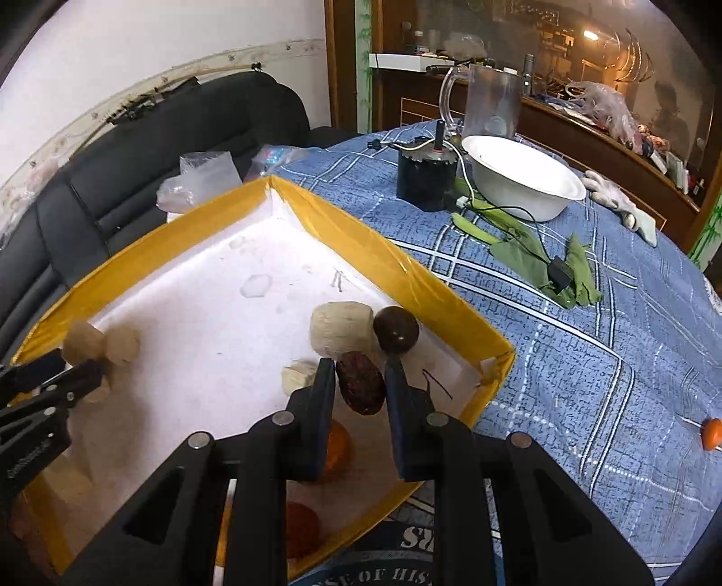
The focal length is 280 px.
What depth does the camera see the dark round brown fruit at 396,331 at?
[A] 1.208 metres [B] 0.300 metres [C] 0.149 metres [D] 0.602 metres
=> C
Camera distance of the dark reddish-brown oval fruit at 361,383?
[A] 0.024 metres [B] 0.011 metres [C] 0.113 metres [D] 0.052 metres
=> C
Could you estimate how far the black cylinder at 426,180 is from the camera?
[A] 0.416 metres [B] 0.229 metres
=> B
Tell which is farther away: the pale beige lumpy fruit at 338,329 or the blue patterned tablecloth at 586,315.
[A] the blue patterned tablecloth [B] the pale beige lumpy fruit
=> A
